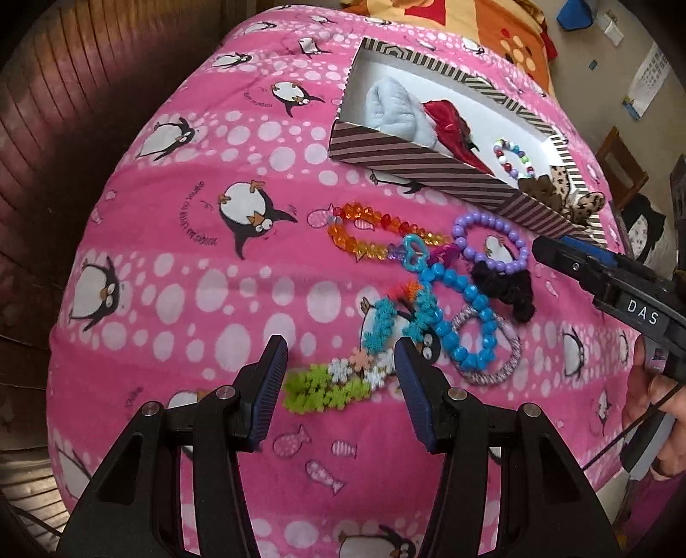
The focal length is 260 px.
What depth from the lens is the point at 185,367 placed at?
115 mm

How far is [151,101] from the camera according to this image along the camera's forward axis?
0.24m

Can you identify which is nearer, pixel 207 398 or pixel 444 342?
pixel 207 398

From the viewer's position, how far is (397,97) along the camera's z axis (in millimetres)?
158

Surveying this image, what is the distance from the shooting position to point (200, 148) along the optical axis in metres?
0.16

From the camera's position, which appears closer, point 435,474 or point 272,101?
point 435,474

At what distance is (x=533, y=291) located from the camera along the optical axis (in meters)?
0.18

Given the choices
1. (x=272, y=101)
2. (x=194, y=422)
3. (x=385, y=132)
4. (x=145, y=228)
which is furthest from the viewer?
(x=272, y=101)

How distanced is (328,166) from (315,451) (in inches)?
7.14

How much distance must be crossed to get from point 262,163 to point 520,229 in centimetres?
22.6

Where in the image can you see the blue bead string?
(461, 309)

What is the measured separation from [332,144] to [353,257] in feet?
0.27

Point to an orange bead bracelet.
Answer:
[377,234]

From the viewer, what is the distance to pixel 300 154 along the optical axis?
0.18 metres

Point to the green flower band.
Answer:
[323, 389]

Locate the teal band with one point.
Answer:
(380,326)

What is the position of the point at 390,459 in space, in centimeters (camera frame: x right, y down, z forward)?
(2.8, 9.8, 11.9)

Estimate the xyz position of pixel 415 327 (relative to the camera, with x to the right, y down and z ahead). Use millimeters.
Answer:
(43, 26, 143)

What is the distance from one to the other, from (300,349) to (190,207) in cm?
11.2

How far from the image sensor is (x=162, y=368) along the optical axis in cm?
11.1

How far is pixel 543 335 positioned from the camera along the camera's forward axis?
0.548ft
